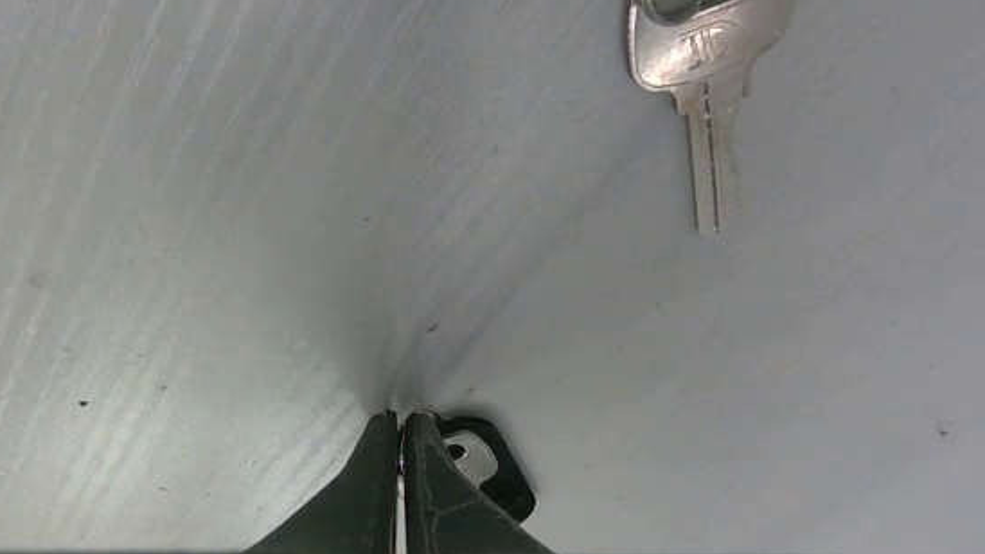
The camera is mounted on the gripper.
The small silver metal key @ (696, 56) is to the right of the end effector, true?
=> yes
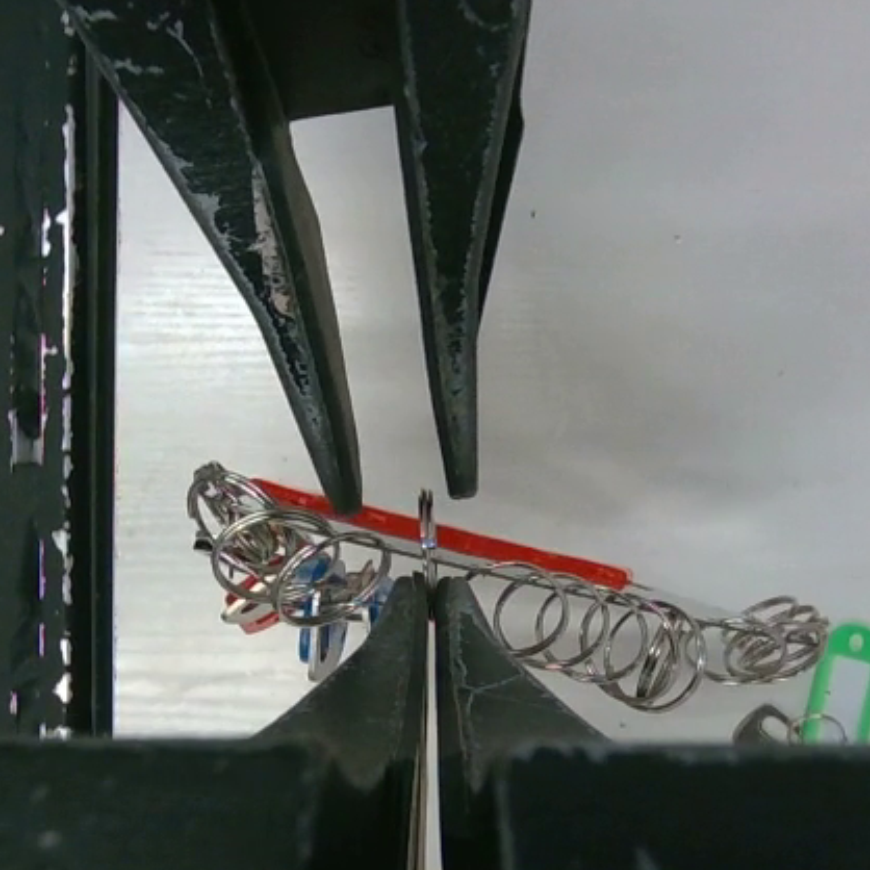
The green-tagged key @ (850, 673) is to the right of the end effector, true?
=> yes
